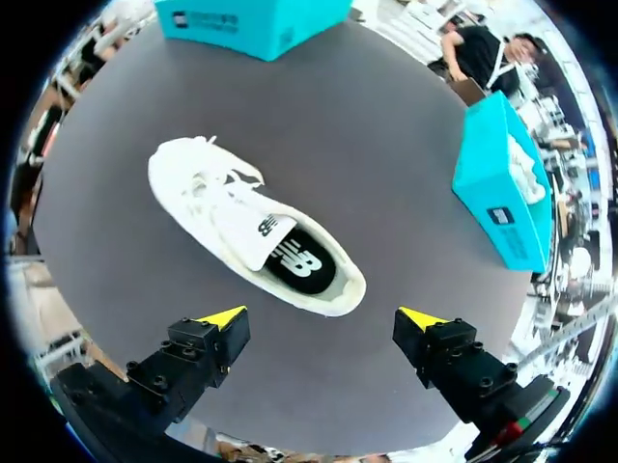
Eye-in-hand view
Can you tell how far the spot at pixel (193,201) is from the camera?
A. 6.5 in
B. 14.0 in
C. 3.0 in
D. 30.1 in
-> A
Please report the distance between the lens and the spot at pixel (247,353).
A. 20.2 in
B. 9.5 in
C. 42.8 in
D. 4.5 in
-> B
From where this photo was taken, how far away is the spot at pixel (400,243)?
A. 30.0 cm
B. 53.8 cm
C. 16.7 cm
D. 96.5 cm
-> A
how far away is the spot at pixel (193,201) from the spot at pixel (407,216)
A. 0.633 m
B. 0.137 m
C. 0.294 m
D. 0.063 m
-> C
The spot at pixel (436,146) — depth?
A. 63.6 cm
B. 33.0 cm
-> B
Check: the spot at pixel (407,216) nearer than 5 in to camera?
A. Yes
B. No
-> B
